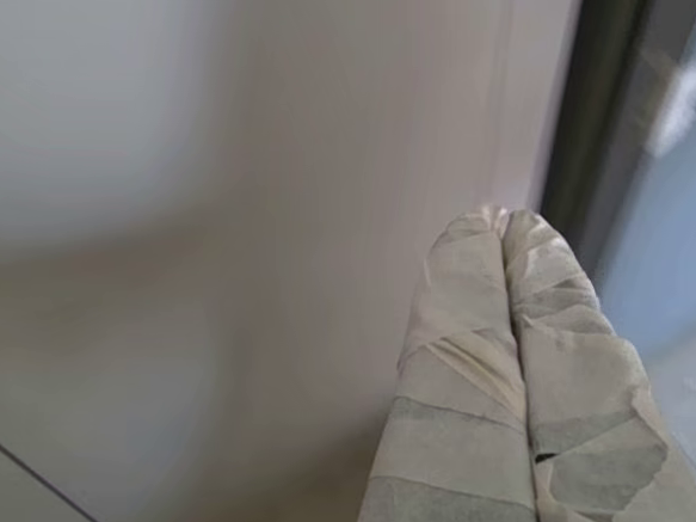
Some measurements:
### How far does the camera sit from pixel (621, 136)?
About 67.2cm.

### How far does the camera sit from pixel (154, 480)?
About 83.8cm.

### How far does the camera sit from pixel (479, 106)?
About 62.6cm.

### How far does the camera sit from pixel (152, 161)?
About 50.4cm.

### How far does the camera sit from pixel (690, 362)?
About 118.5cm.

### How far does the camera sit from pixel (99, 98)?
About 45.0cm.

